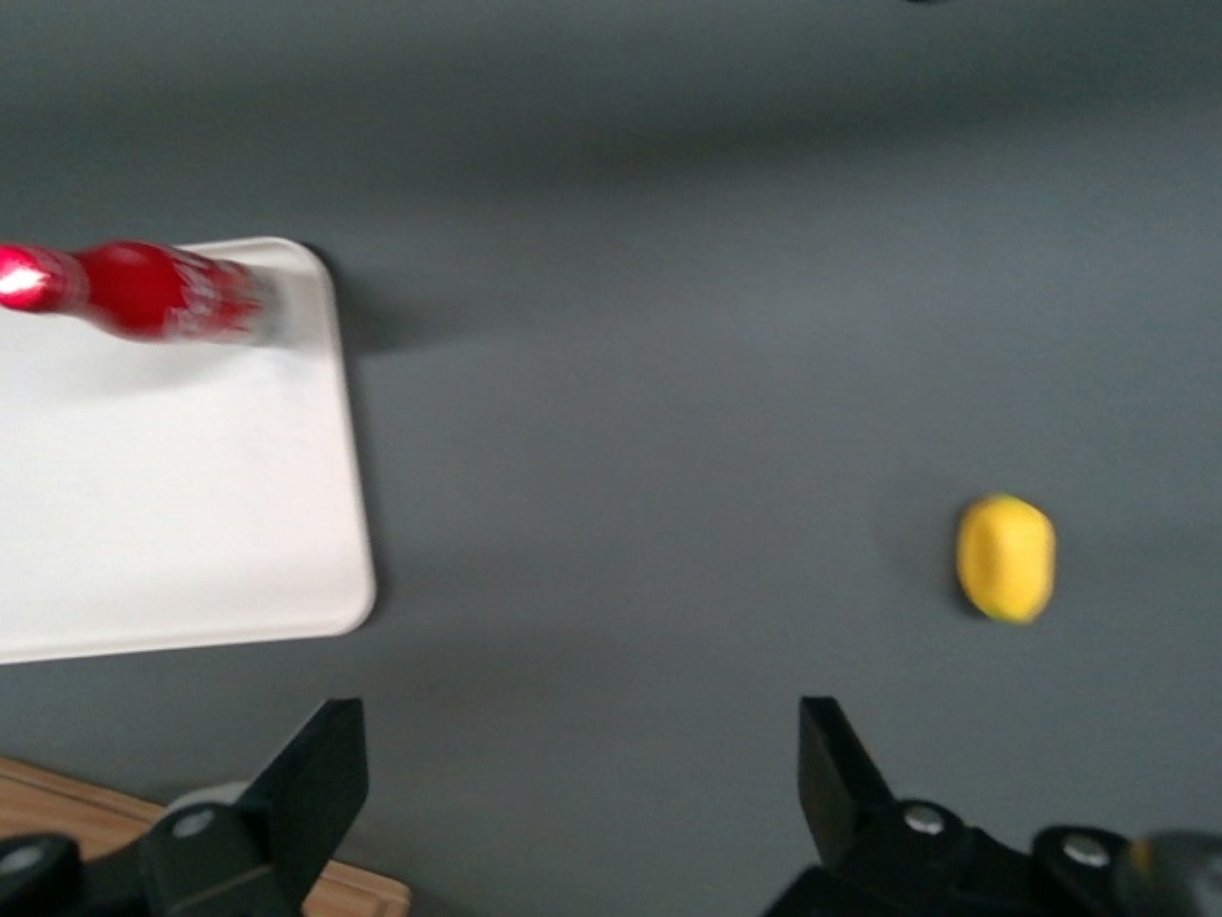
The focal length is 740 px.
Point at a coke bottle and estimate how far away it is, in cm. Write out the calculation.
Location: (142, 291)
Endpoints: (136, 339), (138, 243)
Span in pixels = √((138 - 136)² + (339 - 243)²) = 96 px
Physical span ≈ 4.3 cm
Depth = focal length × physical span / span in pixels = 740 × 4.3 / 96 = 33.1 cm
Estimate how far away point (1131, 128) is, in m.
0.467
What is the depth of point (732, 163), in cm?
46.9
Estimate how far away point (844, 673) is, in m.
0.512
